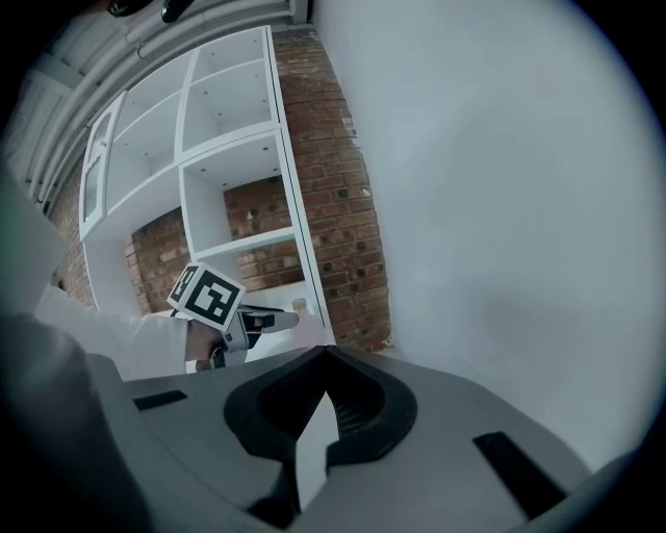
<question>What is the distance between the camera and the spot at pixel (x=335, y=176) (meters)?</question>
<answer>0.621</answer>
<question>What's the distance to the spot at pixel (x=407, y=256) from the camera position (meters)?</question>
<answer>0.513</answer>
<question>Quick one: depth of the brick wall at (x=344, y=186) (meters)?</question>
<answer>0.633</answer>
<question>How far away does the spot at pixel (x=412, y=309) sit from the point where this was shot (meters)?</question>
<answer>0.541</answer>
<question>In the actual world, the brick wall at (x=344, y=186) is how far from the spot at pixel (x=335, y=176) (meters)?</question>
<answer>0.061</answer>
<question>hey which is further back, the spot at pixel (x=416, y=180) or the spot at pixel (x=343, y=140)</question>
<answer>spot at pixel (x=343, y=140)</answer>
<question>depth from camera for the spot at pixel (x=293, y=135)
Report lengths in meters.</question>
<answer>0.568</answer>
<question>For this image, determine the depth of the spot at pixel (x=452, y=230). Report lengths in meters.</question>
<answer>0.305</answer>
